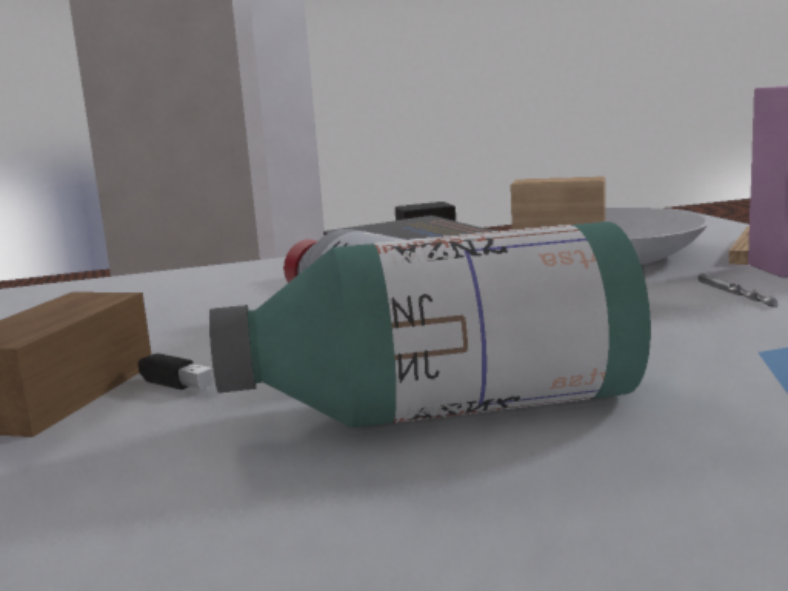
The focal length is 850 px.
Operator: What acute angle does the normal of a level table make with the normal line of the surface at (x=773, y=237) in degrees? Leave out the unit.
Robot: 90
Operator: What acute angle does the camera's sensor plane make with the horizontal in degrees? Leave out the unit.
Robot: 76
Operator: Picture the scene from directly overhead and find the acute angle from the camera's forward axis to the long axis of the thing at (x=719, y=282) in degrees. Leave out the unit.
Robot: 13
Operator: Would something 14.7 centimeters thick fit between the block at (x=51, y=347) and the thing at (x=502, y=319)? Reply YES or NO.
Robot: NO.
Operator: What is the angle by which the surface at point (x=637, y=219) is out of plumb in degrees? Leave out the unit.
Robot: 42
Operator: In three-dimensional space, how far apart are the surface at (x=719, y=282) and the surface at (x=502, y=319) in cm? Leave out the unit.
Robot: 22.5
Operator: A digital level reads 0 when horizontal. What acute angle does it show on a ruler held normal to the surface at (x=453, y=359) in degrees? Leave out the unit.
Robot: 4
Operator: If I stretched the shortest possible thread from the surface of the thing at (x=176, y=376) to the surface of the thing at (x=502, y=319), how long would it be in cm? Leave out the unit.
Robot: 3.9
